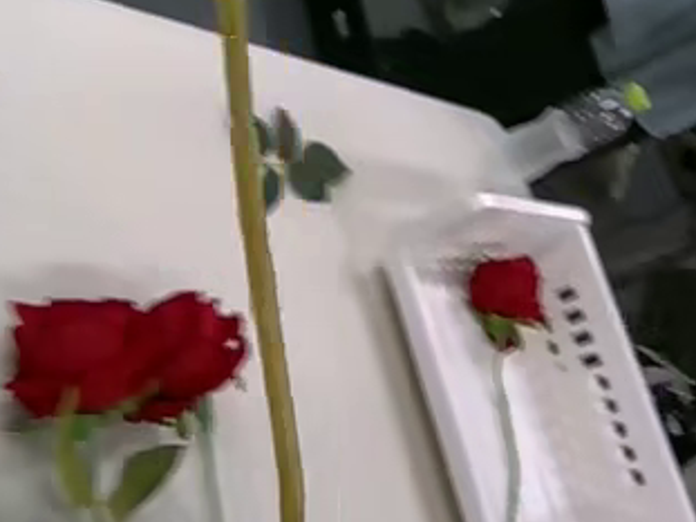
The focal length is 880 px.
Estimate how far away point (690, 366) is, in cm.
26.1
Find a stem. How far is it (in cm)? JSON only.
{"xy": [497, 357], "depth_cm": 91.7}
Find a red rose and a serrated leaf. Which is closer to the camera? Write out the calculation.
Red rose: at (513, 294), depth ≈ 88.3 cm
Serrated leaf: at (139, 478), depth ≈ 48.4 cm
Comparison: 48.4 < 88.3
Closer to the camera: serrated leaf
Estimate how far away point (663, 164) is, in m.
4.082
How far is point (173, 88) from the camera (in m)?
0.718
